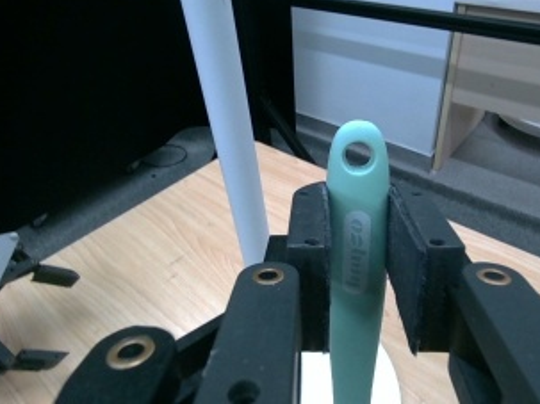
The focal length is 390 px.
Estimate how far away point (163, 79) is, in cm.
153.1
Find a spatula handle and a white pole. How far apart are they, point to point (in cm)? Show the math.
Spatula handle: at (357, 244), depth ~ 10.8 cm
White pole: at (225, 111), depth ~ 17.2 cm
Gap across the image ~ 7.3 cm
Depth gap = 17.2 - 10.8 = 6.4 cm
Straight-line distance = sqrt(gap across the image**2 + depth gap**2) = sqrt(7.3**2 + 6.4**2) = 9.7 cm
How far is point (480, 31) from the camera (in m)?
0.966
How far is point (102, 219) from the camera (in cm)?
145.3
